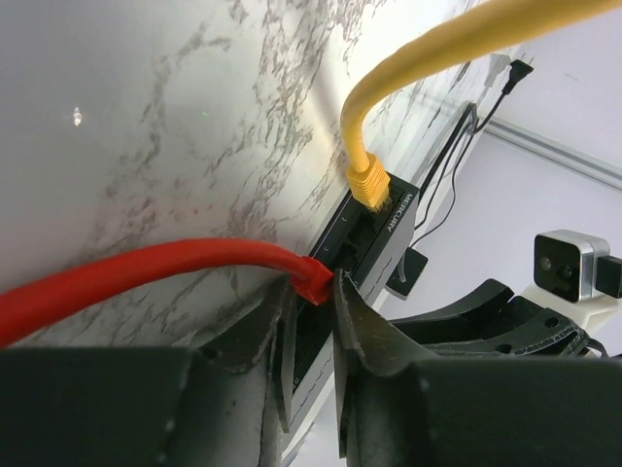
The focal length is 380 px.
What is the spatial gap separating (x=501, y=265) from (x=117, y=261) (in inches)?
31.34

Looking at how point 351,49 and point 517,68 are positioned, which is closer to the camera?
point 351,49

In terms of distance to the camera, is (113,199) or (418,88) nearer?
(113,199)

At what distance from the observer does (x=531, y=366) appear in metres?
0.033

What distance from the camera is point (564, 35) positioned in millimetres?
495

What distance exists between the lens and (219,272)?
0.100m

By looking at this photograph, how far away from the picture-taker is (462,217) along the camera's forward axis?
77.8 cm

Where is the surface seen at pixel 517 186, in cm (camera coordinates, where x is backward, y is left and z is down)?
(-75.9, -40.3, -9.8)

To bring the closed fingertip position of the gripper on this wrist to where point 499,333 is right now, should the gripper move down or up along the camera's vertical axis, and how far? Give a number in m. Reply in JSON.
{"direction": "down", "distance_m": 0.048}

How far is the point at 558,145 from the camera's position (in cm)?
72.9

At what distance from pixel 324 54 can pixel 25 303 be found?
0.253 feet

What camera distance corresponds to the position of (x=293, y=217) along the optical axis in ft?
0.410

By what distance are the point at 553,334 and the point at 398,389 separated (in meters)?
0.217

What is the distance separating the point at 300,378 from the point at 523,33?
0.142 metres

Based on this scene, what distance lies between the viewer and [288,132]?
0.095m

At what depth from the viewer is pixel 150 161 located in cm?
6.1

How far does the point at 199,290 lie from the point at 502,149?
0.816m

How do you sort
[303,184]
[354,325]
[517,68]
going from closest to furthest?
[354,325] → [303,184] → [517,68]

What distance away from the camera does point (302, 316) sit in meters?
0.156

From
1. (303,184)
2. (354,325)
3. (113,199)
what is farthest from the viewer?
(303,184)

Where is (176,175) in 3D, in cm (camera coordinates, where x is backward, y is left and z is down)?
(-6.8, 2.5, -1.1)

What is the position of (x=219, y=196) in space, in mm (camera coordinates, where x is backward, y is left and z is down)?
(-83, 21, -8)

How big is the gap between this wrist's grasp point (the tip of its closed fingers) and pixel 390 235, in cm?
4.0

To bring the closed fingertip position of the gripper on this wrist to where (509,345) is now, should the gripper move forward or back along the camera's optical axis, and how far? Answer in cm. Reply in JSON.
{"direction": "forward", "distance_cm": 7.0}

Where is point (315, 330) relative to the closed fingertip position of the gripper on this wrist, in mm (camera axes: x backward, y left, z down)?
(-7, -1, 20)

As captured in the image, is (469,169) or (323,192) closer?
(323,192)

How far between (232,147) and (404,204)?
0.337 ft
